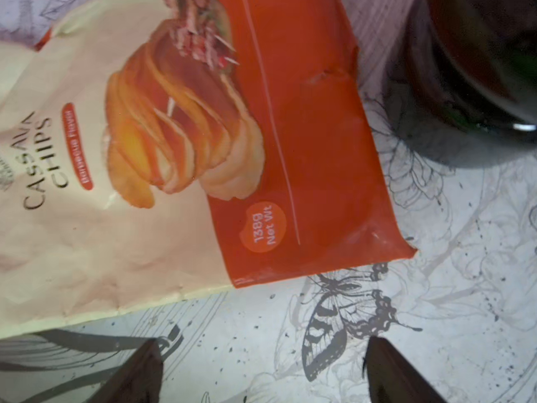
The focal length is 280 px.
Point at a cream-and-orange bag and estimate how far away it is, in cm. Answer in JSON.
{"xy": [148, 162], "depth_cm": 16.7}
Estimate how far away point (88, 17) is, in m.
0.182
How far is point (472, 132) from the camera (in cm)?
11.8
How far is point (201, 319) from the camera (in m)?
0.170
